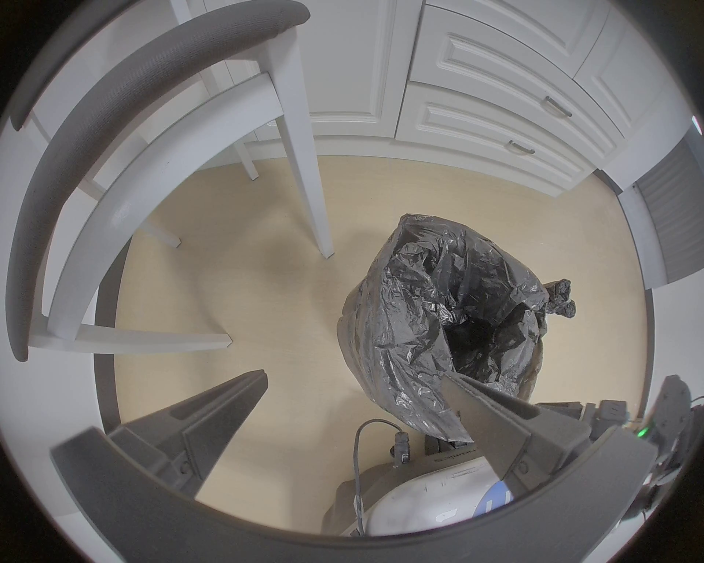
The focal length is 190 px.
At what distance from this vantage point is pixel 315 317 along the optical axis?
425 mm

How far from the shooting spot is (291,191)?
0.507 metres

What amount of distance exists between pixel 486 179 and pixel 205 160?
2.575 ft

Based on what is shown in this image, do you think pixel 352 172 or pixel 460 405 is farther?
pixel 352 172

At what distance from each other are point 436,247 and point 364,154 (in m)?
0.490

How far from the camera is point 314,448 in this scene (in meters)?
0.351

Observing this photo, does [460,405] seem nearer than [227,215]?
Yes

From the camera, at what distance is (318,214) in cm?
28.3

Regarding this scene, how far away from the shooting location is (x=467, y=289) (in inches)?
8.94

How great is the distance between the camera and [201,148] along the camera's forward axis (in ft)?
0.312

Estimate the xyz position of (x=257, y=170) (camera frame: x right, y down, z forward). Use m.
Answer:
(-0.305, -0.362, 0.527)

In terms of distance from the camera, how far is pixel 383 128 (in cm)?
42.7

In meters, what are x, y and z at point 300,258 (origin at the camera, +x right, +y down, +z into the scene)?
(-0.124, -0.057, 0.458)

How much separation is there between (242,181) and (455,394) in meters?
0.705

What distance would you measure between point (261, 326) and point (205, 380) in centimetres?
22.5

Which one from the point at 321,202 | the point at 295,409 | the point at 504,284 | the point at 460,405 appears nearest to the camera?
the point at 460,405

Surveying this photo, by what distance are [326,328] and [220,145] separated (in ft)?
1.243

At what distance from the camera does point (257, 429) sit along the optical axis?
357 millimetres

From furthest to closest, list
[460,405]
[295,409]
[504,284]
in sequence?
[295,409], [504,284], [460,405]

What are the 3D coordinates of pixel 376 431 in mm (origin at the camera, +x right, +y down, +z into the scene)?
(58, 343, 360)

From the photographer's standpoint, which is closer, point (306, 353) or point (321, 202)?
point (321, 202)

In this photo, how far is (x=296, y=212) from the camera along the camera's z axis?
48.9 cm

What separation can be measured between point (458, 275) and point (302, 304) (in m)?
0.331
